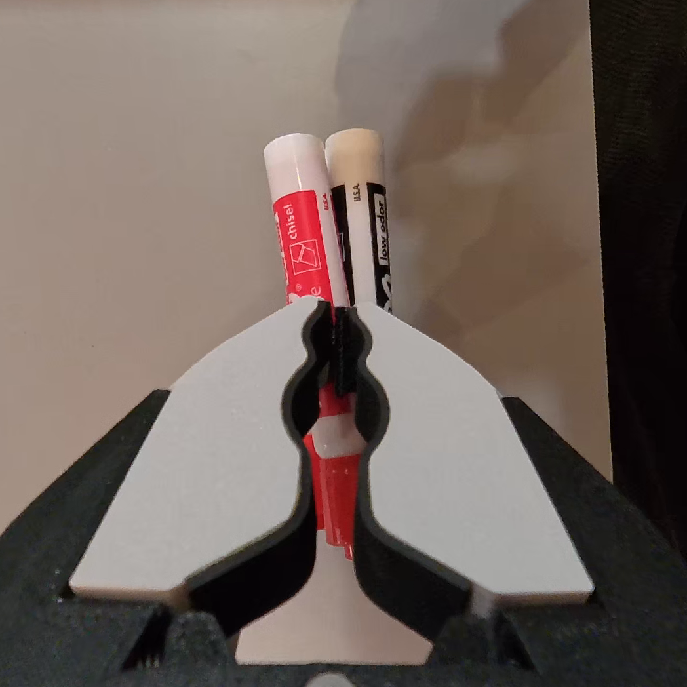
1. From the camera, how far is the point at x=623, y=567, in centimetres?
I'd say 6.7 cm.
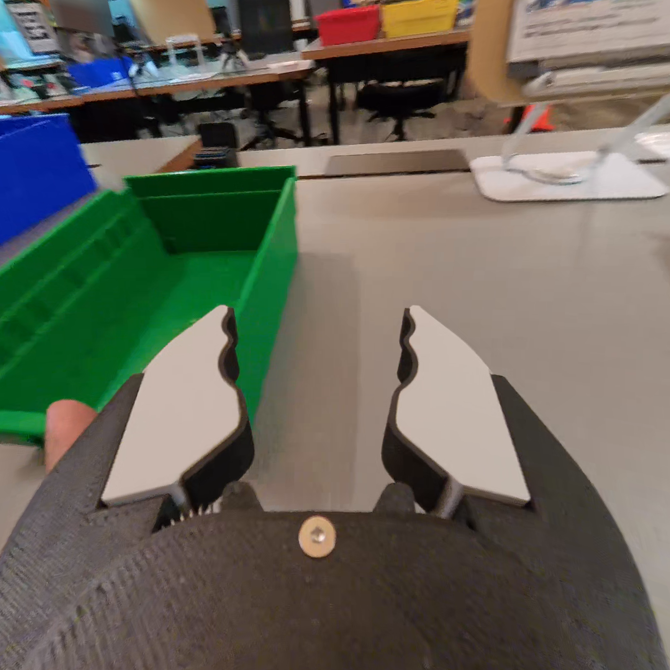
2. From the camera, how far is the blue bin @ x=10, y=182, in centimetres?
I'd say 38.3 cm.
